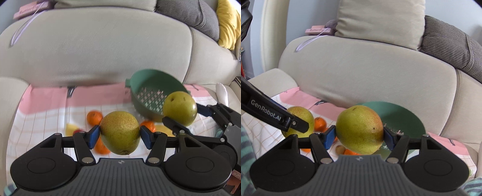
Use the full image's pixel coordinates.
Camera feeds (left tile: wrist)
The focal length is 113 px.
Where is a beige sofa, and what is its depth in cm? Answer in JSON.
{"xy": [98, 49], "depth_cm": 35.6}
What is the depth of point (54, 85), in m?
0.39
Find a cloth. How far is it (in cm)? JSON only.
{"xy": [45, 119], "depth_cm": 28.9}
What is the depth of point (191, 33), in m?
0.41
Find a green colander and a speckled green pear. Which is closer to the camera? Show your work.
Green colander: pixel (148, 90), depth: about 41.8 cm
Speckled green pear: pixel (119, 133), depth: about 12.5 cm
Comparison: 12.5 < 41.8
Answer: speckled green pear
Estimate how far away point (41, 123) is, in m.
0.28
